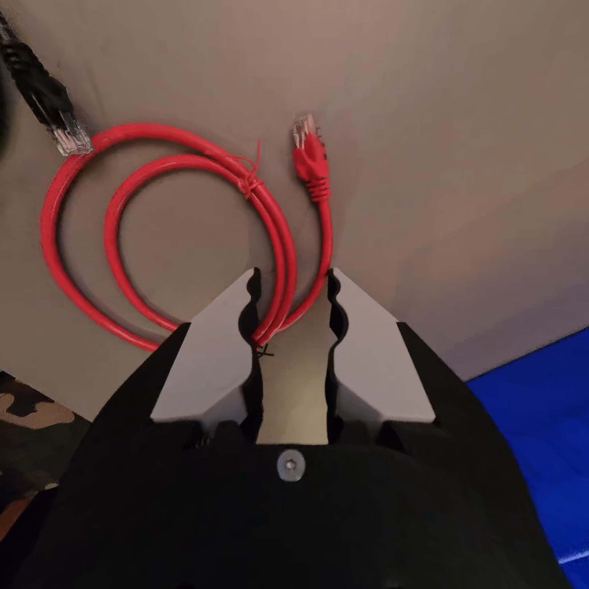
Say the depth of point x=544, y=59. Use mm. Roughly 120 millimeters.
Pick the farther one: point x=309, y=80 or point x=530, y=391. Point x=530, y=391.
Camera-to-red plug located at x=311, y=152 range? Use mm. Roughly 123 millimeters.
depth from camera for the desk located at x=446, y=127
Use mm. Roughly 130 millimeters.
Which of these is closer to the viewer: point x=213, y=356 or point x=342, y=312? Point x=213, y=356.
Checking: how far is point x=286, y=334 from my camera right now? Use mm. Roughly 176 millimeters.
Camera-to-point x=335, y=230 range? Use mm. Roughly 148 millimeters.
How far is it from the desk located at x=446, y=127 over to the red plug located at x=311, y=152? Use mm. Roughly 74 millimeters.
